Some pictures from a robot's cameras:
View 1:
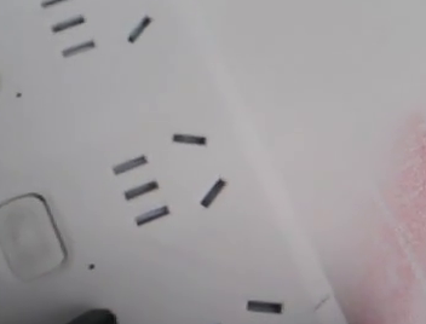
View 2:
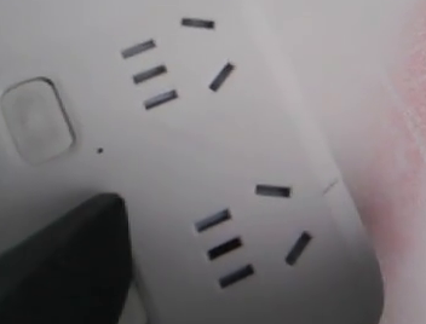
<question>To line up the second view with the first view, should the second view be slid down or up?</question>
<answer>Down</answer>
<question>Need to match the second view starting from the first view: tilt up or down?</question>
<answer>Down</answer>
